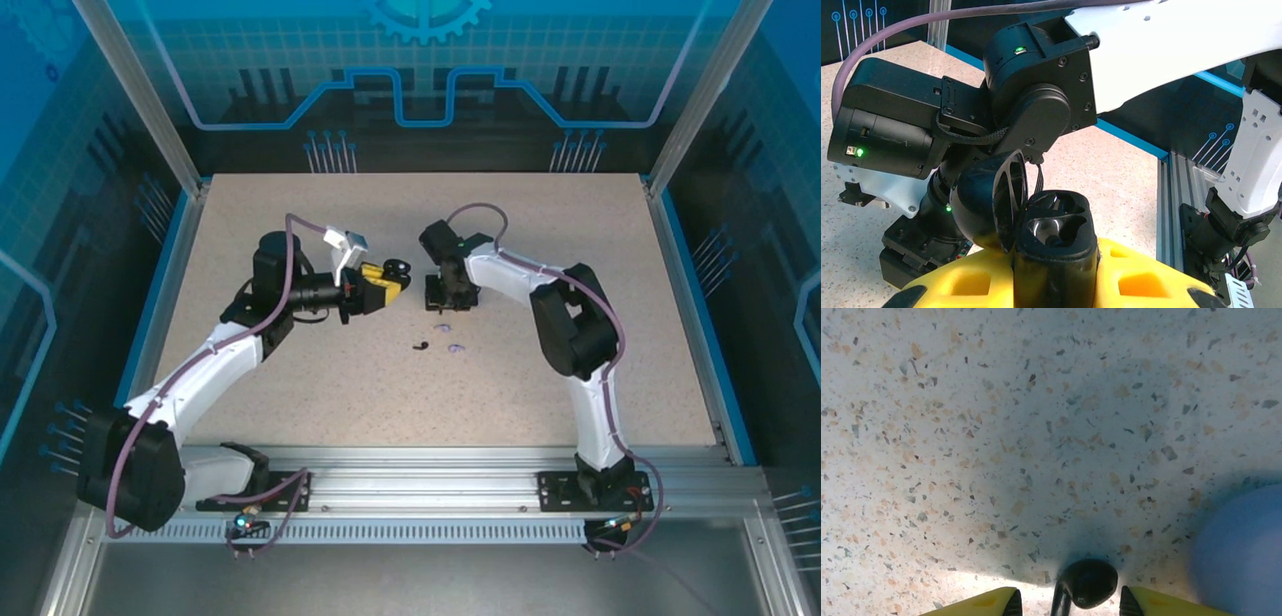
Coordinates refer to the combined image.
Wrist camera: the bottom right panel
In the wrist camera view, aligning the jaws with the blurry bluish blob located at [1256, 564] takes a move of 4.7 cm to the right and 2.2 cm up.
Lining the jaws up with the black earbud located at [1088, 583] requires a translation of 0.5 cm to the right and 0.7 cm up.
